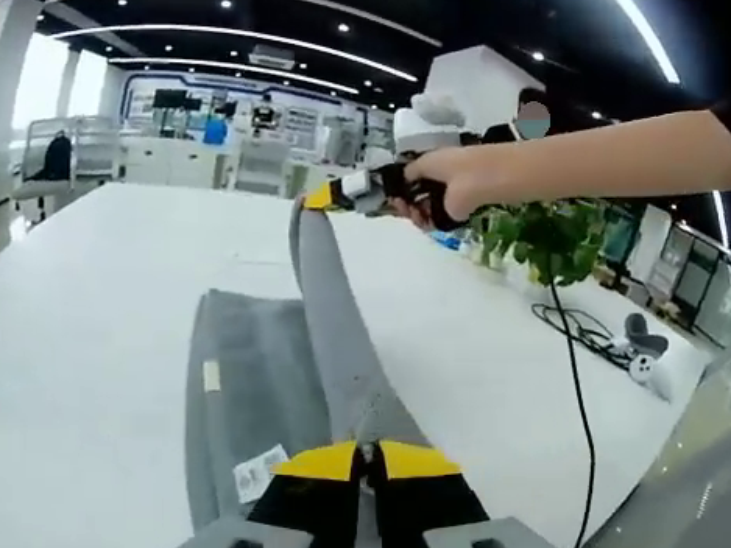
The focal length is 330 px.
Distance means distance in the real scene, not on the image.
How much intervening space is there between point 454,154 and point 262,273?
1.212ft

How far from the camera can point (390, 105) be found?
20.005 feet

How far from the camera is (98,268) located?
388 mm

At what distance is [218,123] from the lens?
2.992m

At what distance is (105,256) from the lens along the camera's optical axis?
42.4cm

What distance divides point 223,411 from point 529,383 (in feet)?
1.304

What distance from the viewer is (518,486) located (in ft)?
0.778

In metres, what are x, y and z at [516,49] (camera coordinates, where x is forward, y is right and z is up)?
(2.933, 1.730, 2.709)

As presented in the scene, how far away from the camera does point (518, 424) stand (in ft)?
1.072

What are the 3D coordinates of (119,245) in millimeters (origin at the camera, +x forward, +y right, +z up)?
(473, -445, 59)

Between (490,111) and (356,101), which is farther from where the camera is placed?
(356,101)

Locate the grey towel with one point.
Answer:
(340, 335)

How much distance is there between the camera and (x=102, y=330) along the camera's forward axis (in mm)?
280

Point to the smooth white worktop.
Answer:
(67, 366)

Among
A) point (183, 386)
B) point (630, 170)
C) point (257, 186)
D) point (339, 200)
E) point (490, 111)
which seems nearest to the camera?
point (630, 170)

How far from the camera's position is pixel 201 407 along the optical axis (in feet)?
0.806

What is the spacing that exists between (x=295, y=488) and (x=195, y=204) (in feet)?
2.928

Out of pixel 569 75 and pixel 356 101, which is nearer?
pixel 569 75

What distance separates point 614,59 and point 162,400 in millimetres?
4128
